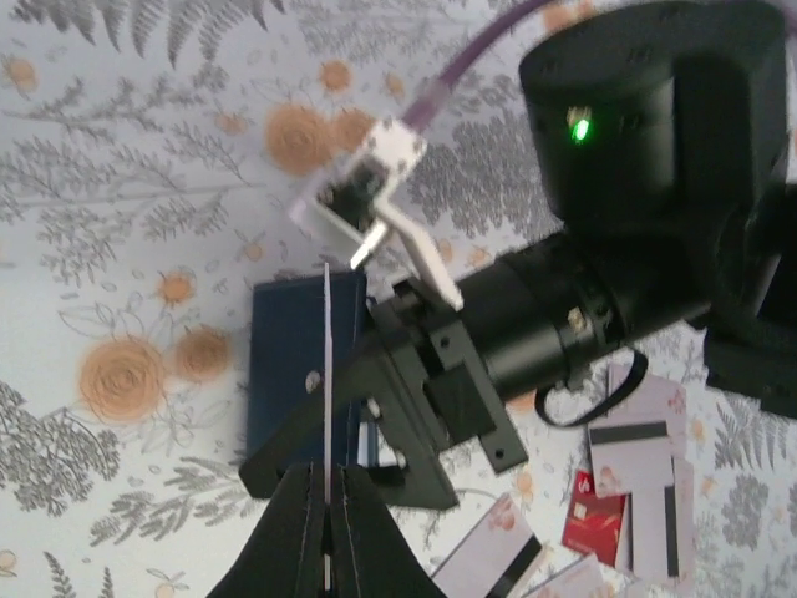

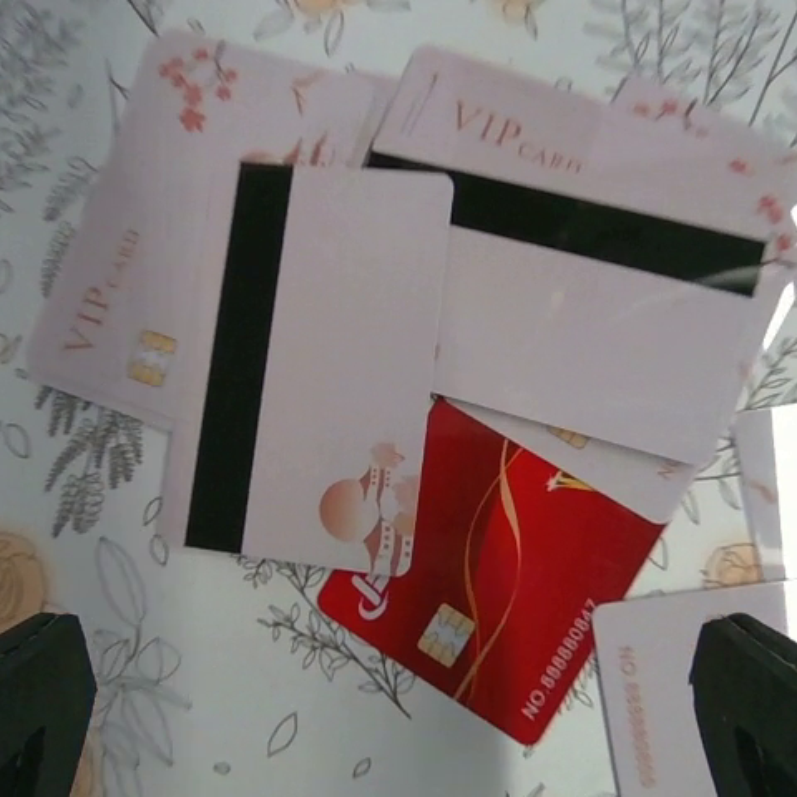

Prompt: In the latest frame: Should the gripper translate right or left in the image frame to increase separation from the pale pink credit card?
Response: right

